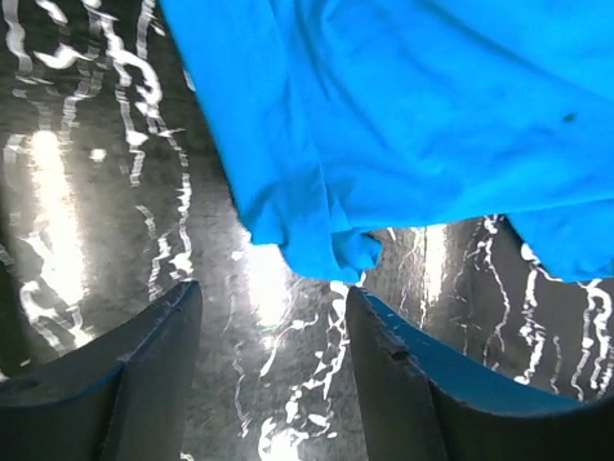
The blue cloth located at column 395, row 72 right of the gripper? Yep.
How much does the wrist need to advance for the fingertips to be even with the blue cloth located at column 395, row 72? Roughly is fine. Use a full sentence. For the fingertips to be even with the blue cloth located at column 395, row 72, the arm must advance 0.15 metres.
